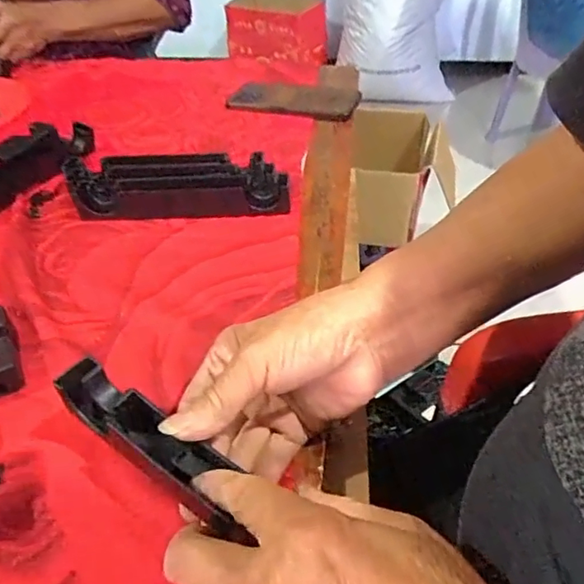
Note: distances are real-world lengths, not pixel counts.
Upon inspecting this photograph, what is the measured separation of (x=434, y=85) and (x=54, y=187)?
1531mm

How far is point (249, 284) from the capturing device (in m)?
0.420

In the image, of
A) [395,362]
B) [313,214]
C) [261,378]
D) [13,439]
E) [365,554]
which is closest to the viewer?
[365,554]

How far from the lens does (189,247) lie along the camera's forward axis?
0.457 metres

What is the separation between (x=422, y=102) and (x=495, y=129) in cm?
31.3

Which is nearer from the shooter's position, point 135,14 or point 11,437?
point 11,437

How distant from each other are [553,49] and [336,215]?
103.2 cm

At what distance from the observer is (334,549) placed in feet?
0.619

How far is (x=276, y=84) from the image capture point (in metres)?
0.682

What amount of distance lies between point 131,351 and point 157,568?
15.3 cm

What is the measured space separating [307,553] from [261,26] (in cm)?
177.4

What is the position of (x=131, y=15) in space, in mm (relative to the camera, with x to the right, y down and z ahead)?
(-255, -440, 850)

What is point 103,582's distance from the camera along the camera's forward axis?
0.262 metres

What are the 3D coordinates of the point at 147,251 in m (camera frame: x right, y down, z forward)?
(-0.125, -0.035, 0.460)

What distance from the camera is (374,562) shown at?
18.7 cm

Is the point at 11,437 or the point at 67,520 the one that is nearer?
the point at 67,520

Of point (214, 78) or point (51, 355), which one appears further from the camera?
point (214, 78)

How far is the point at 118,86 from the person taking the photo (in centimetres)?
71.5

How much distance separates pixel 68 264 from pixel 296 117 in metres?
0.330

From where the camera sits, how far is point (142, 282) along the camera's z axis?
1.409 feet

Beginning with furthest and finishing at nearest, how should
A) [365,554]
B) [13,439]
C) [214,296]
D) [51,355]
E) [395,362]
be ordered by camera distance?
[214,296] > [51,355] > [13,439] > [395,362] > [365,554]

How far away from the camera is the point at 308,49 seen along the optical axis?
1833 millimetres

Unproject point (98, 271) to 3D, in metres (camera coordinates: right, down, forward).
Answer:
(-0.161, -0.017, 0.443)
